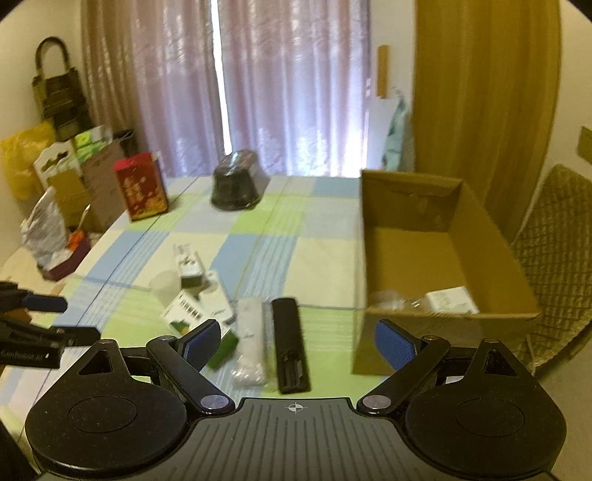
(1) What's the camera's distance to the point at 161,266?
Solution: The estimated depth of the point at 161,266 from the camera is 19.5 inches.
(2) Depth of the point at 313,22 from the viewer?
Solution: Measured from the camera, the point at 313,22 is 40.7 inches away.
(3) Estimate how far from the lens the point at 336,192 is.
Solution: In this image, the depth of the point at 336,192 is roughly 26.7 inches.
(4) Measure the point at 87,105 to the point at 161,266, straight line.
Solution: The real-world distance between the point at 87,105 and the point at 161,266 is approximately 75.4 inches.
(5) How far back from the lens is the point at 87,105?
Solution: The camera depth at the point at 87,105 is 54.1 inches.
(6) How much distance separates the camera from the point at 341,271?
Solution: The point at 341,271 has a depth from the camera of 18.4 inches.
